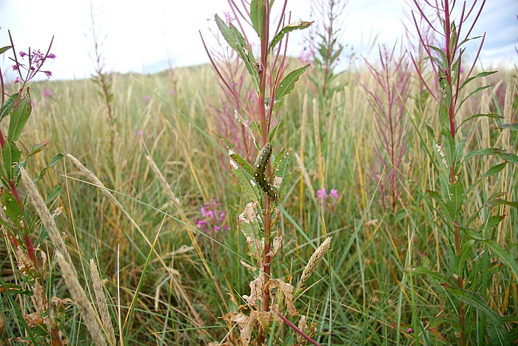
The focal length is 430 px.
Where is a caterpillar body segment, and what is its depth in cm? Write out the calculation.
Pixel: (262, 170)
Endpoints: (263, 147), (270, 198)
Span in pixels = sqrt((270 - 263)^2 + (198 - 147)^2) = 51 px
Physical span: about 5.9 cm
Distance from the camera = focal length * physical span / span in pixels = 430 * 5.9 / 51 = 49.7 cm
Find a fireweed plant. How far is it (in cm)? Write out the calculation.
Pixel: (390, 123)
Endpoints: (390, 209), (394, 44)
Span in pixels = sqrt((394 - 390)^2 + (209 - 44)^2) = 165 px
Physical span: about 41.2 cm
Distance from the camera = focal length * physical span / span in pixels = 430 * 41.2 / 165 = 107.4 cm
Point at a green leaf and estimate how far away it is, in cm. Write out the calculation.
Pixel: (240, 49)
Endpoints: (217, 15), (260, 95)
Span in pixels = sqrt((260 - 217)^2 + (95 - 15)^2) = 91 px
Physical span: about 11.0 cm
Distance from the camera = focal length * physical span / span in pixels = 430 * 11.0 / 91 = 52.0 cm
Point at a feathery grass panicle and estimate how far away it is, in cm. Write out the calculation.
Pixel: (45, 216)
Endpoints: (20, 167), (76, 275)
Span in pixels = sqrt((76 - 20)^2 + (275 - 167)^2) = 122 px
Physical span: about 13.7 cm
Distance from the camera = focal length * physical span / span in pixels = 430 * 13.7 / 122 = 48.3 cm
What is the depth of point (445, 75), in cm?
61.9
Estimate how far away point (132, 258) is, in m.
1.121
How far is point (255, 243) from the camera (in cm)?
55.9
